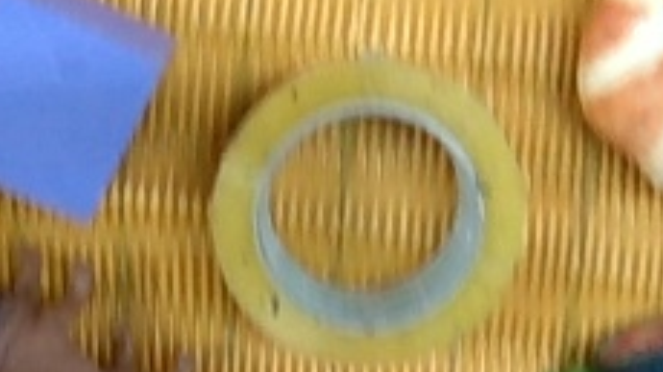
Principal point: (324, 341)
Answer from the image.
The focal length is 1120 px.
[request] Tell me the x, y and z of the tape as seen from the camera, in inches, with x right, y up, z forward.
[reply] [1.8, 0.7, 16.0]
